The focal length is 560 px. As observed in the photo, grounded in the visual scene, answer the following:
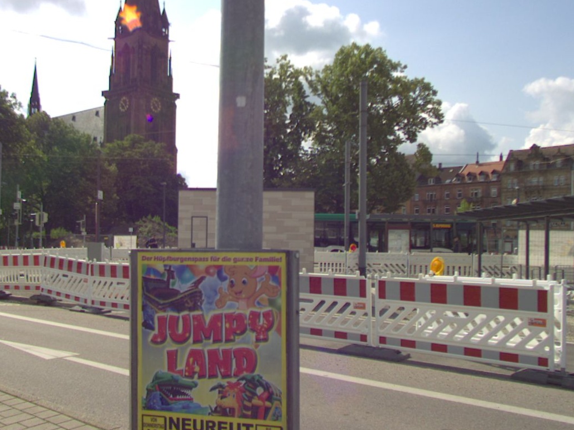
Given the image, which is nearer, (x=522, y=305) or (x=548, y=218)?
(x=522, y=305)

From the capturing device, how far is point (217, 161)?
7.07 ft

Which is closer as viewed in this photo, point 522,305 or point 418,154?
point 522,305

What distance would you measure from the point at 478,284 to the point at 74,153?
217 feet

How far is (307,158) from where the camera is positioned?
57.7m

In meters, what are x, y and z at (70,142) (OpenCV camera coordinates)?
(-25.13, -8.23, 61.93)

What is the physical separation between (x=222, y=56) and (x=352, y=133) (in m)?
52.3

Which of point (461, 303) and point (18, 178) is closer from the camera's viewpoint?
point (461, 303)

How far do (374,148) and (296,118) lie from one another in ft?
36.3

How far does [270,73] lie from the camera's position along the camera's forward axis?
2.25 metres

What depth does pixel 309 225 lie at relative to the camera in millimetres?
14964

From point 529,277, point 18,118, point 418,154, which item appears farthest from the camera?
point 418,154

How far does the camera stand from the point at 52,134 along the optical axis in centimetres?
6190

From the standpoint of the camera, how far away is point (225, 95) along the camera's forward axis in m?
2.09

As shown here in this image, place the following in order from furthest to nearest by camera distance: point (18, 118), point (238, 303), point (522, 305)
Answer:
point (18, 118) → point (238, 303) → point (522, 305)

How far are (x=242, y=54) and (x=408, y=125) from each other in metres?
52.5

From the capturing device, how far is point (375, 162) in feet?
176

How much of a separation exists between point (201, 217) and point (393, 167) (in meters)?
41.4

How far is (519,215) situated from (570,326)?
10.6 m

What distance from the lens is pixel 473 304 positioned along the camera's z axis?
7173mm

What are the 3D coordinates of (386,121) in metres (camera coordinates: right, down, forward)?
(9.12, -8.58, 54.51)

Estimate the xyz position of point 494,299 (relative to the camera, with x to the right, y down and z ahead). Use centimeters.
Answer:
(243, 99, 704)

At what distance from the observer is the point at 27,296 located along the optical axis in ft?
51.0
